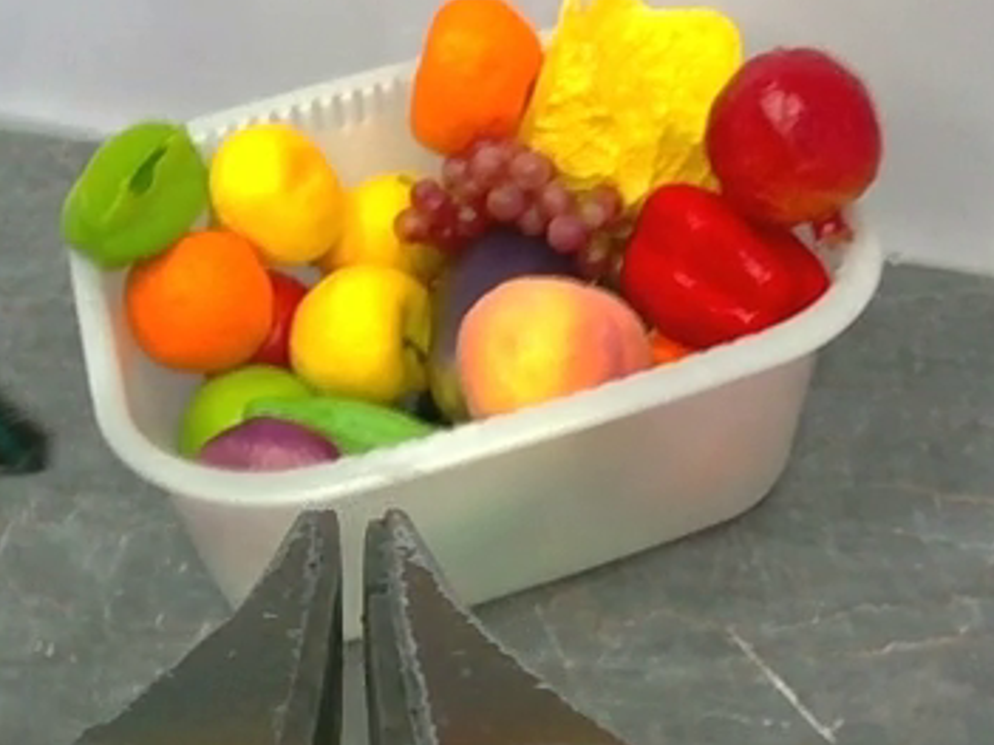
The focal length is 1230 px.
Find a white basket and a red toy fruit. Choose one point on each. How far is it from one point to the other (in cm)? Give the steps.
White basket: at (542, 491), depth ≈ 50.7 cm
Red toy fruit: at (791, 123), depth ≈ 49.7 cm
Offset across the image ≈ 18.1 cm
Depth offset = 50.7 - 49.7 = 1.0 cm
Distance = √(offset across the image² + depth offset²) = √(18.1² + 1.0²) = 18.1 cm
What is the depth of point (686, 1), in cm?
70.4
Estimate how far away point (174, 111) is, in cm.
93.9
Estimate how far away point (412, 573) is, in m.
0.12
